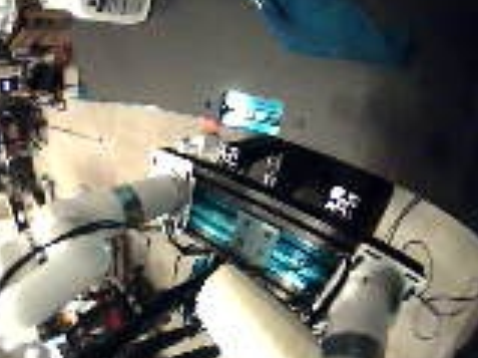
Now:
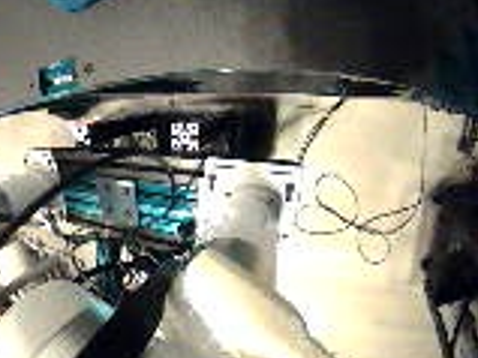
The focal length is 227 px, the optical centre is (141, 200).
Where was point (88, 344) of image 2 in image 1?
moved
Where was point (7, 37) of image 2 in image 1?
[178, 32]
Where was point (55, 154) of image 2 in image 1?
[198, 170]
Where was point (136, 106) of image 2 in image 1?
hidden
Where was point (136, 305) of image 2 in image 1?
moved
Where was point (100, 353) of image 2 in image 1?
moved
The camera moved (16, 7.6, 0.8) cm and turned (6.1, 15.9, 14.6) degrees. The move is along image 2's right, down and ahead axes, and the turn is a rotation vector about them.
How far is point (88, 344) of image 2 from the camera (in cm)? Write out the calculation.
In image 1: it moved, so can't triangulate
Estimated depth ≈ 10.8 cm
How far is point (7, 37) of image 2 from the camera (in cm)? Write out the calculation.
In image 1: (178, 32)
Lens distortion: too large to triangulate
Estimated depth ≈ 33.6 cm
